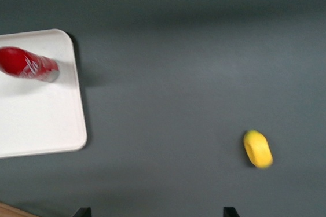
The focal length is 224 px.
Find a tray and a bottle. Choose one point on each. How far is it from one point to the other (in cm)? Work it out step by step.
Tray: pixel (33, 117), depth: about 50.8 cm
Bottle: pixel (20, 62), depth: about 35.2 cm
Offset across the image: about 10.7 cm
Depth offset = 50.8 - 35.2 = 15.6 cm
Straight-line distance = sqrt(offset across the image^2 + depth offset^2) = sqrt(10.7^2 + 15.6^2) = 18.9 cm
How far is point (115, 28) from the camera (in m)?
0.49
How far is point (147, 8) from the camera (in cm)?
48.3
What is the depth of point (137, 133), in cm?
51.6
